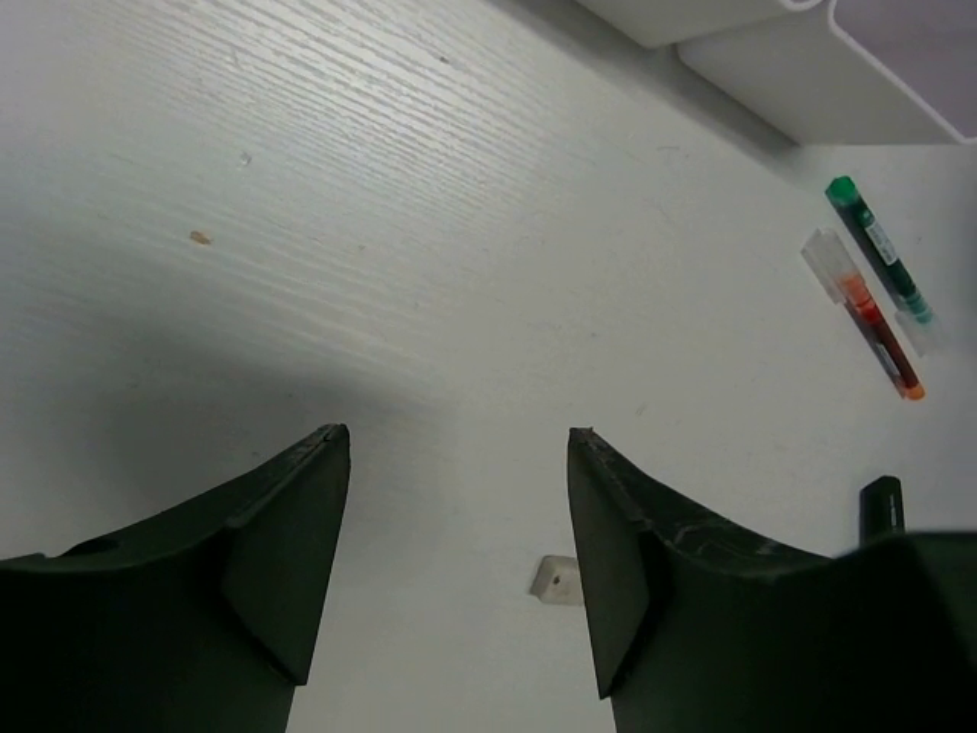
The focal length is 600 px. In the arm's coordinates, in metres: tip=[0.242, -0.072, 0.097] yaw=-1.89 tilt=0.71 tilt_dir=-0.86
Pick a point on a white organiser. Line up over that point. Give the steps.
White organiser: at (846, 69)
Where the gripper would land: (370, 354)
Error right in the picture ≈ 0.143 m
Error up in the picture ≈ 0.097 m
Picture right, in the arm's axes = (cos(yaw), sin(yaw)) = (cos(-1.89), sin(-1.89)) = (-0.314, -0.949)
Picture up, in the arm's axes = (-sin(yaw), cos(yaw)) = (0.949, -0.314)
Move = error right · picture right + error up · picture up = 0.143 · (-0.314, -0.949) + 0.097 · (0.949, -0.314) = (0.047, -0.166) m
Target = tip + move = (0.242, -0.072) + (0.047, -0.166) = (0.289, -0.238) m
Length of the move = √(0.047² + (-0.166)²) = 0.173 m
Lined up already (within 0.02 m)? 0.173 ≥ 0.02, so no
